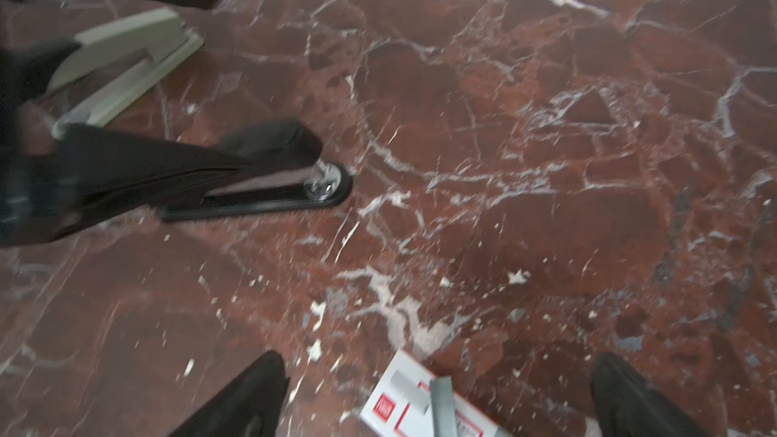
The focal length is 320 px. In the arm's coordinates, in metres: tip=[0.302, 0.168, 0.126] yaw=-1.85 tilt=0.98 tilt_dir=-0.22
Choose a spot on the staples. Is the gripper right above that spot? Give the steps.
Staples: pixel (443, 419)
Going straight down, the gripper lands at: (448, 370)
Gap right in the image ≈ -0.003 m
Gap up in the image ≈ -0.023 m
Image right, in the arm's axes = (cos(yaw), sin(yaw)) = (cos(-1.85), sin(-1.85)) = (-0.276, -0.961)
Image up, in the arm's axes = (-sin(yaw), cos(yaw)) = (0.961, -0.276)
Move = gap right × image right + gap up × image up = -0.003 × (-0.276, -0.961) + (-0.023) × (0.961, -0.276) = (-0.021, 0.009) m
Goal = tip + move = (0.302, 0.168) + (-0.021, 0.009) = (0.281, 0.177) m
Length of the move = √((-0.021)² + 0.009²) = 0.023 m
Lined up (within 0.02 m)? 0.023 ≥ 0.02, so no
